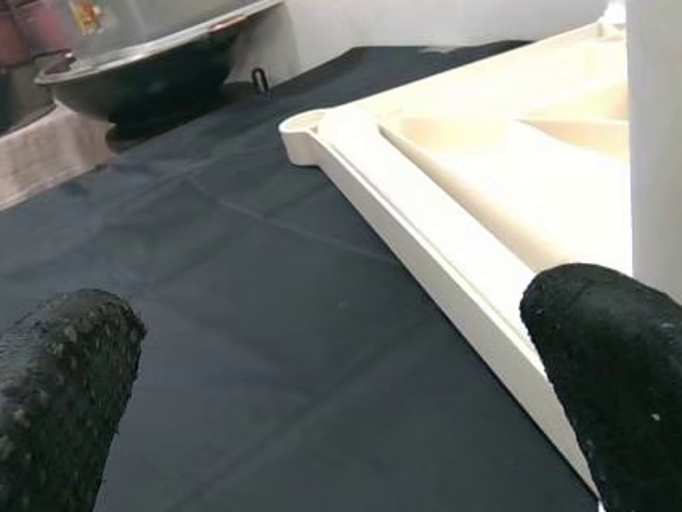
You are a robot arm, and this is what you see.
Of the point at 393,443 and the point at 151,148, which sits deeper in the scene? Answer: The point at 151,148, I'd say.
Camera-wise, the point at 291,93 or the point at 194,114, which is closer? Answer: The point at 291,93.
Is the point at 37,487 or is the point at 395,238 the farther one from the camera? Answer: Probably the point at 395,238.
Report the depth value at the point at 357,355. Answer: Approximately 322 mm.
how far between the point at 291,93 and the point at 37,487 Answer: About 745 mm.
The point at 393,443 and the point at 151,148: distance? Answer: Around 546 mm, point to point.
